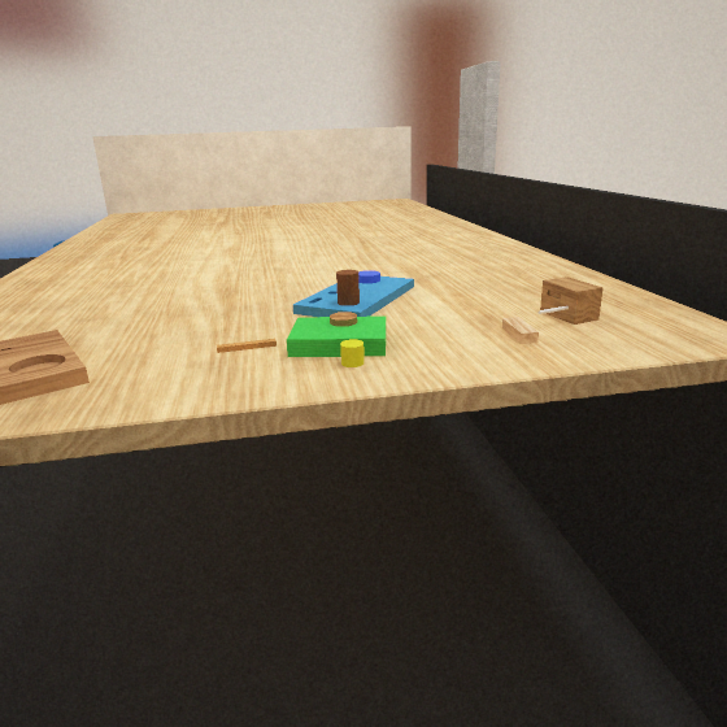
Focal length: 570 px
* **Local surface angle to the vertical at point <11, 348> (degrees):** 90
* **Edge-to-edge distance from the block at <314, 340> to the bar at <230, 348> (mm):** 20
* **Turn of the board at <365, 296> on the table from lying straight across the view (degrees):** 64
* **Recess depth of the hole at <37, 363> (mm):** 10
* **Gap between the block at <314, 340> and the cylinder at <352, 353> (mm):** 7
